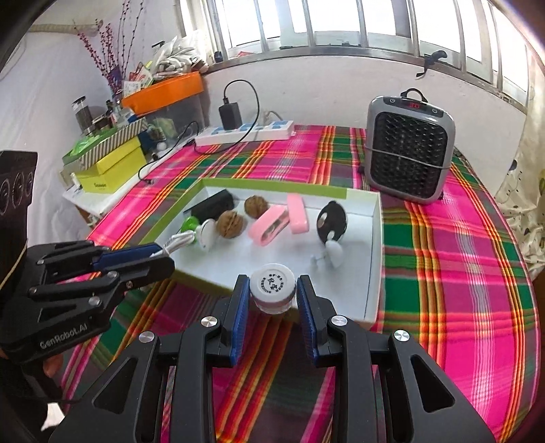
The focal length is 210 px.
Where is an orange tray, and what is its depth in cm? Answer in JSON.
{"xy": [174, 90], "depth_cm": 44.8}
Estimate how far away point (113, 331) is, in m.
0.165
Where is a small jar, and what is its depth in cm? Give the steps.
Position in the image: (273, 282)
Opposite edges: (272, 263), (272, 314)
Span in the image = 314 − 263 = 51 px
True span ≈ 3.0 cm
Distance = focal length × true span / span in the image = 210 × 3.0 / 51 = 12.4 cm
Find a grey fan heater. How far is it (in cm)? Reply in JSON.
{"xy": [409, 137], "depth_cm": 18.5}
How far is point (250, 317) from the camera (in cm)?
16.9
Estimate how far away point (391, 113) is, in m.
0.182
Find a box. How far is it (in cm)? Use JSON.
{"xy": [105, 177], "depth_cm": 38.5}
